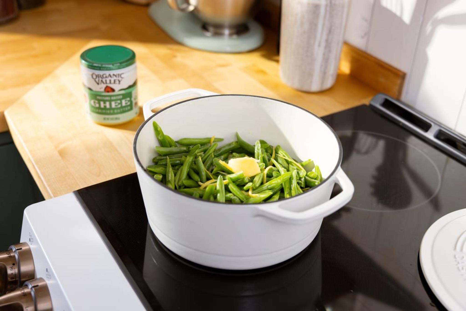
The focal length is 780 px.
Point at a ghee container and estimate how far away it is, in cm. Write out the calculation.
Position in the image: (110, 84)
Endpoints: (105, 45), (114, 124)
Span in the image = √((114 - 105)² + (124 - 45)²) = 80 px
Actual span ≈ 11.3 cm
Distance from the camera = focal length · actual span / span in the image = 780 · 11.3 / 80 = 110.2 cm
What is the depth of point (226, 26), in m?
1.395
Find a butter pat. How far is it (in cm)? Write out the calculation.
Position in the image: (245, 166)
Endpoints: (228, 161), (260, 169)
Span in the image = √((260 - 228)² + (169 - 161)²) = 33 px
Actual span ≈ 3.8 cm
Distance from the camera = focal length · actual span / span in the image = 780 · 3.8 / 33 = 89.8 cm
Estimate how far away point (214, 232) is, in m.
0.821
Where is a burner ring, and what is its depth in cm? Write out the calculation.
Position in the image: (405, 170)
Endpoints: (336, 133), (433, 197)
Span in the image = √((433 - 336)² + (197 - 133)²) = 116 px
Actual span ≈ 15.8 cm
Distance from the camera = focal length · actual span / span in the image = 780 · 15.8 / 116 = 106.2 cm
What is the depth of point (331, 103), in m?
1.226
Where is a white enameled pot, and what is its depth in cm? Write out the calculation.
Position in the image: (239, 221)
Endpoints: (135, 159), (345, 202)
Span in the image = √((345 - 135)² + (202 - 159)²) = 214 px
Actual span ≈ 23.6 cm
Distance from the camera = focal length · actual span / span in the image = 780 · 23.6 / 214 = 86.0 cm
